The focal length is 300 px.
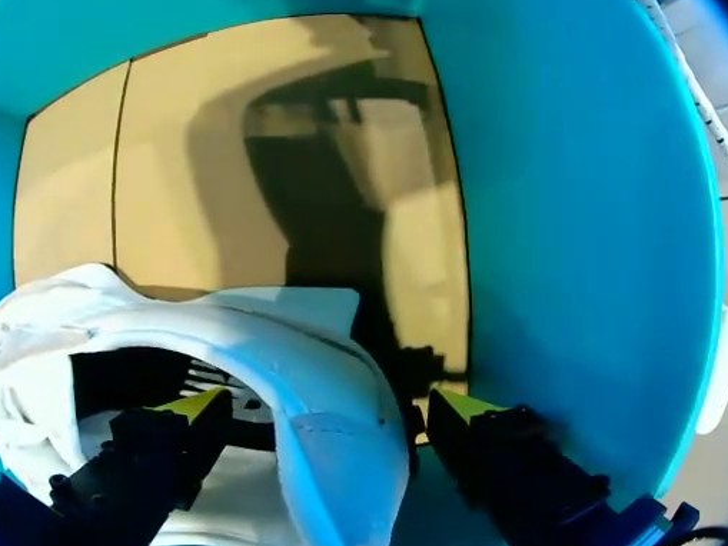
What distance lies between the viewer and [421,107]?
0.158m

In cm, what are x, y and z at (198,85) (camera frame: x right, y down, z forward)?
(-10.0, -12.0, 14.2)

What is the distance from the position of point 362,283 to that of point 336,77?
4.79 inches

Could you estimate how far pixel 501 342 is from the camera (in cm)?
13.2

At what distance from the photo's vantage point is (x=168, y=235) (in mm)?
144

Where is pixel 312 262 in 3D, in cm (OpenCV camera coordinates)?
(-2.6, -0.6, 15.3)

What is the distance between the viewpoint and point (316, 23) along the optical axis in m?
0.148

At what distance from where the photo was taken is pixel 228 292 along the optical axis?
13.8 centimetres

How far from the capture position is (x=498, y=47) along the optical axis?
3.65 inches

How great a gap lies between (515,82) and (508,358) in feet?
0.389

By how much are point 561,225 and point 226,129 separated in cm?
16.9

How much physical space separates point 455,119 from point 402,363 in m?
0.140

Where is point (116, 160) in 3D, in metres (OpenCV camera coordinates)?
(-0.157, -0.075, 0.137)

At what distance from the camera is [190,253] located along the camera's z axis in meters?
0.146

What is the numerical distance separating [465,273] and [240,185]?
13.2 centimetres

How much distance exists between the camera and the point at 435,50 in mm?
150

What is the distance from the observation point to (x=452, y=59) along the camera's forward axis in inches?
5.27

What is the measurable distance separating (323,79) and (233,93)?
0.054m
